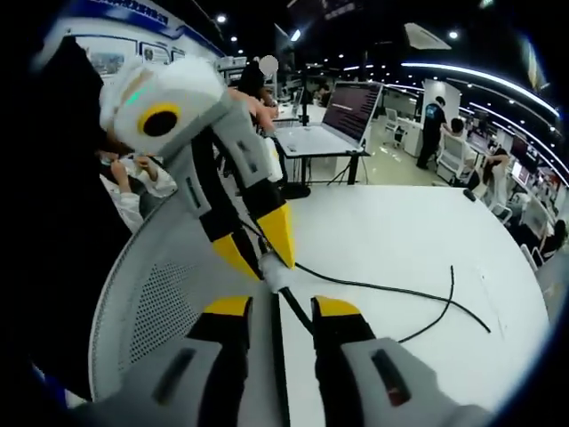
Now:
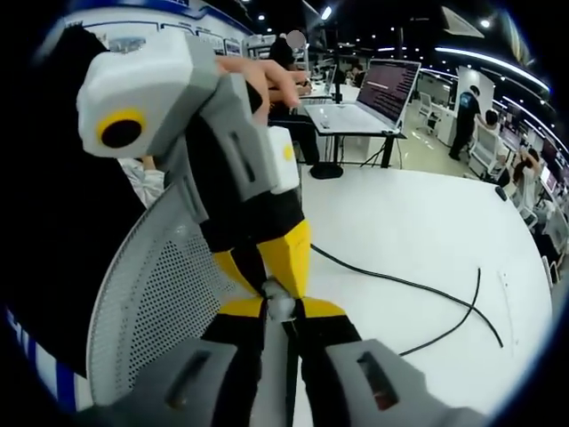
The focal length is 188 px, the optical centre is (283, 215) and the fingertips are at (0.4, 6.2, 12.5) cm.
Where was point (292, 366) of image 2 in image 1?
[280, 366]
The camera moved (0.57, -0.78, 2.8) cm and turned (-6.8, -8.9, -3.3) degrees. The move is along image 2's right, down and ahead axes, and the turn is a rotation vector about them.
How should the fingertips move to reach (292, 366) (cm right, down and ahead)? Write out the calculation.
Same point in image 1: (280, 366)
Lens distortion: too large to triangulate
Depth by eye ≈ 21.6 cm
Right of the camera ≈ 1.3 cm
Down from the camera ≈ 22.7 cm
From the fingertips = (right, down, depth) − fingertips = (1.3, 22.7, 21.6) − (0.4, 6.2, 12.5) = (0.9, 16.5, 9.1) cm
Would closing now pinch that exact spot? no
